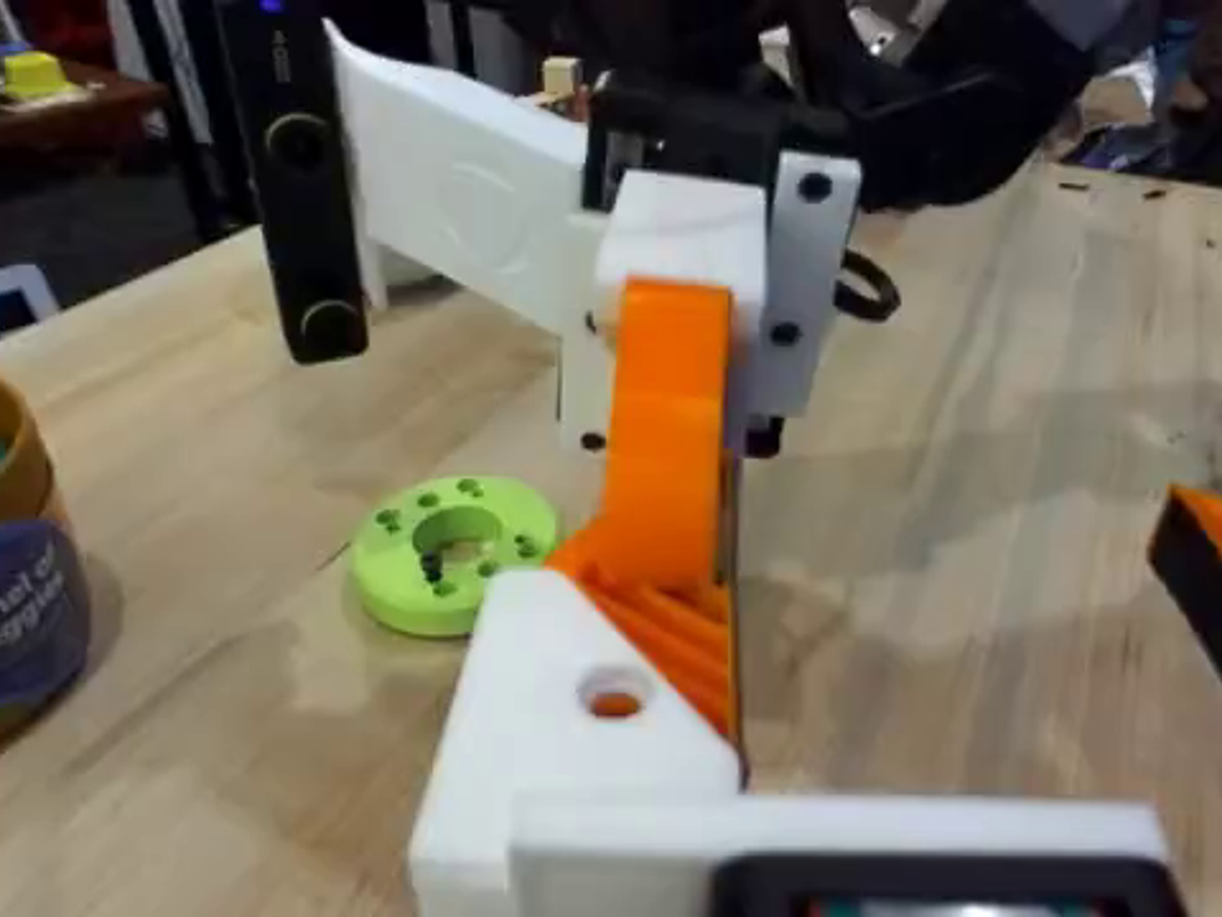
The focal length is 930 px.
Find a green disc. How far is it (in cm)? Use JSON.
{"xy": [454, 551], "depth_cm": 41.7}
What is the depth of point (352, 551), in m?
0.393
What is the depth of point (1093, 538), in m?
0.445
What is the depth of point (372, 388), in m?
0.534
